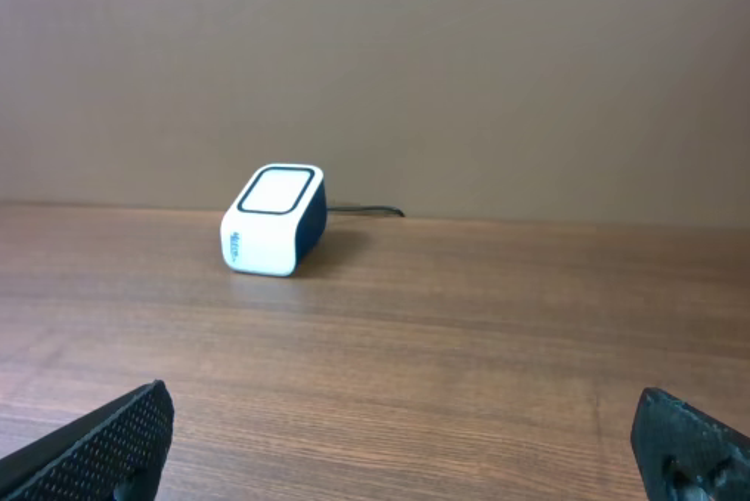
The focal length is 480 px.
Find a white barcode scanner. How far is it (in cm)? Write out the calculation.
Location: (275, 217)
Edge pixels: (222, 220), (325, 220)
Size in pixels = 325 - 222 = 103 px
Actual size ≈ 11.2 cm
Depth = focal length · actual size / size in pixels = 480 · 11.2 / 103 = 52.2 cm
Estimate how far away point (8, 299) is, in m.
0.499
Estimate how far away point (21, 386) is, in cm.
37.6
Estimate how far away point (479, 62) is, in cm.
54.1
